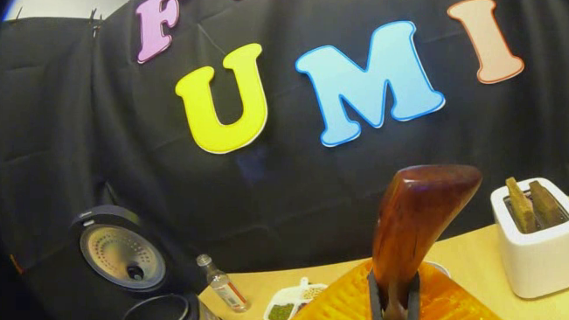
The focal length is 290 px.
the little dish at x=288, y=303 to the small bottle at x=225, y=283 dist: 0.17 meters.
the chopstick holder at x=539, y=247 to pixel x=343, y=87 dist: 0.66 meters.
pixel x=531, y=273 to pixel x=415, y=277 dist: 0.36 meters.
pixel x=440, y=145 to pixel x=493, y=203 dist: 0.33 meters.
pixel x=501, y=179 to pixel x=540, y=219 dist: 0.45 meters.
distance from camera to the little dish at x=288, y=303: 0.62 meters.
